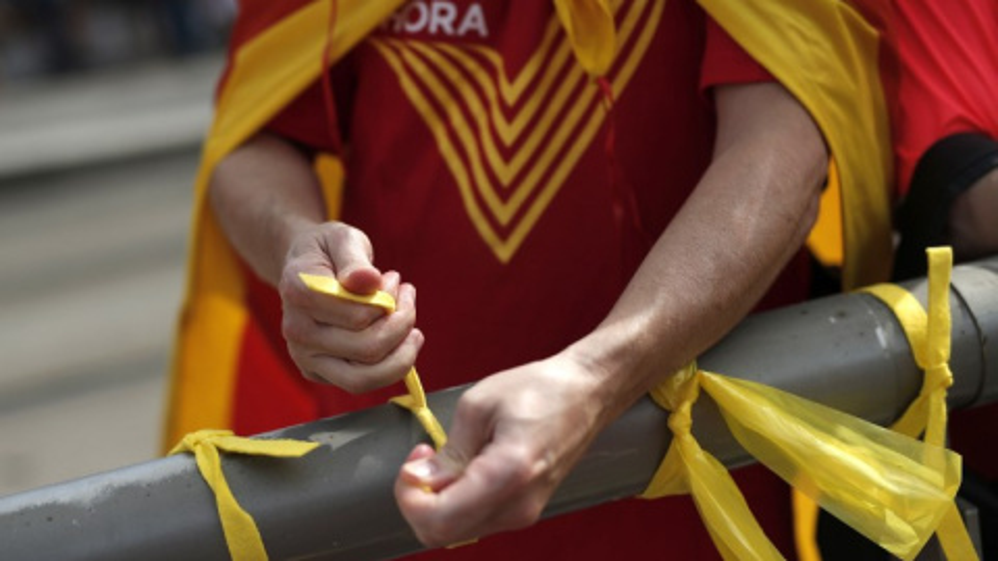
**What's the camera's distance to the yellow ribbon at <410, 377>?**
1.44 metres

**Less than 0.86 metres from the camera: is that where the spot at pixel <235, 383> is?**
No

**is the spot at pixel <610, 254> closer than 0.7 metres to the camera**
No

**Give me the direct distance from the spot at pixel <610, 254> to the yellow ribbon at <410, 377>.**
0.30 metres

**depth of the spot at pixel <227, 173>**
1.81 metres

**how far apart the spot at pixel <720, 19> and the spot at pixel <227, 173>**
0.40 metres

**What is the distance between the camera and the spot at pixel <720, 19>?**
1.63 metres

